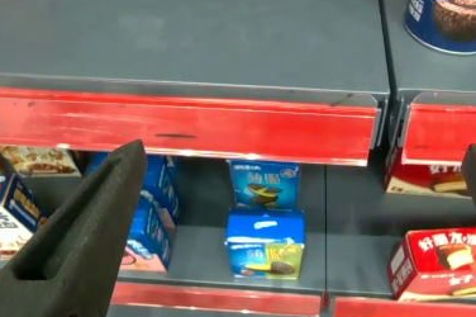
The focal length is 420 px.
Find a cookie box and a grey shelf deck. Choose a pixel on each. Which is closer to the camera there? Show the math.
Cookie box: pixel (263, 232), depth: about 51.6 cm
Grey shelf deck: pixel (231, 18), depth: about 30.8 cm
Compare the depths: 30.8 < 51.6
Closer to the camera: grey shelf deck
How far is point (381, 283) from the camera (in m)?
0.596
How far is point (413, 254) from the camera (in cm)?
51.0
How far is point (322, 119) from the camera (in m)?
0.279
